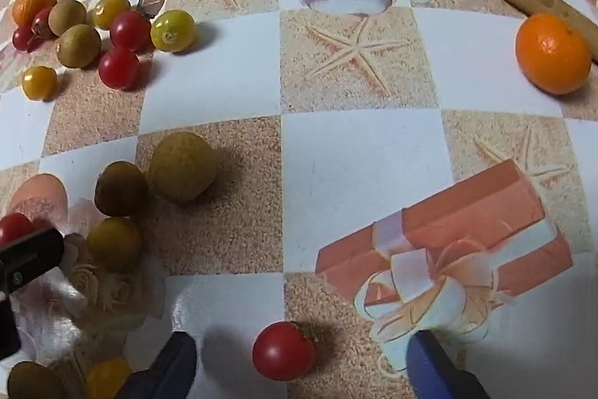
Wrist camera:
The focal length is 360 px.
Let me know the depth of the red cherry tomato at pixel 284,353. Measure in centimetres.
10.7 centimetres
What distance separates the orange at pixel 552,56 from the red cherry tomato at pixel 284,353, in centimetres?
15.8 centimetres
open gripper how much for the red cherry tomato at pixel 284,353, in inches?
0.8 inches
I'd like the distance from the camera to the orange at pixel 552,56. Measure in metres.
0.110 metres
